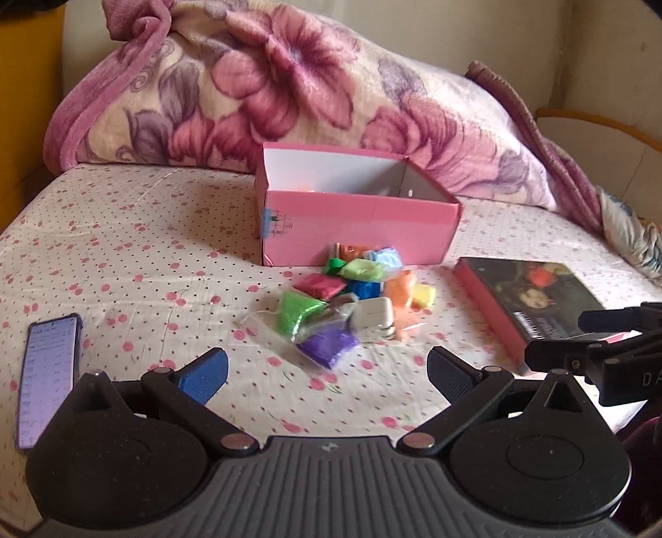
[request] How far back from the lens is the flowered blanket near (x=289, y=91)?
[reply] 562 mm
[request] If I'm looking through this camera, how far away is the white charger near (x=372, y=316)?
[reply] 319 mm
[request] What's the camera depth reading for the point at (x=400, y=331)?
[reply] 332 mm
